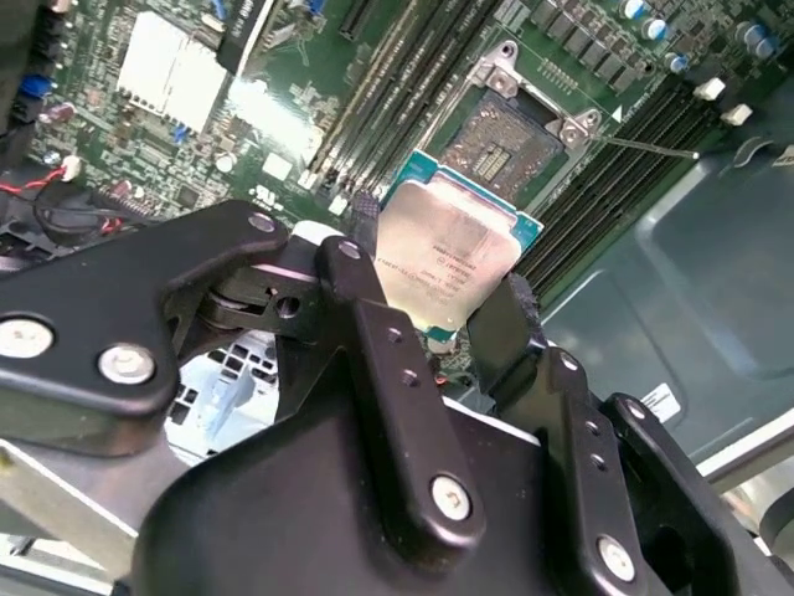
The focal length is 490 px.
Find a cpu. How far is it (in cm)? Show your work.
Pixel: (453, 242)
Endpoints: (383, 201), (492, 290)
Apparent size = sqrt((492 - 383)^2 + (290 - 201)^2) = 141 px
Physical size: about 4.4 cm
Distance from the camera = focal length * physical size / apparent size = 490 * 4.4 / 141 = 15.3 cm
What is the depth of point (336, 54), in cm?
23.8
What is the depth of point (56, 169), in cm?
27.5
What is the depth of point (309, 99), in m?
0.251
